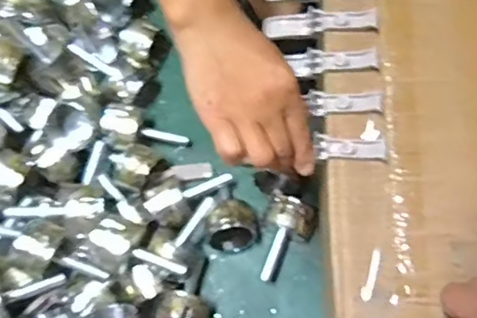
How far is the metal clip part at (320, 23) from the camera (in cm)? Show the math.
Edges: (262, 28), (377, 14)
Real size ≈ 10.2 cm
Size in pixels = sqrt((377 - 262)^2 + (28 - 14)^2) = 116 px
Focal length ≈ 560 px
Depth = focal length * real size / size in pixels = 560 * 10.2 / 116 = 49.2 cm
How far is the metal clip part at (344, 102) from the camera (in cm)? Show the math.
Edges: (306, 103), (383, 103)
Real size ≈ 6.5 cm
Size in pixels = 383 - 306 = 77 px
Depth = focal length * real size / size in pixels = 560 * 6.5 / 77 = 47.3 cm
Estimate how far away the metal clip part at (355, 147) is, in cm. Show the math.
Edges: (314, 147), (387, 148)
Real size ≈ 5.9 cm
Size in pixels = sqrt((387 - 314)^2 + (148 - 147)^2) = 73 px
Depth = focal length * real size / size in pixels = 560 * 5.9 / 73 = 45.3 cm
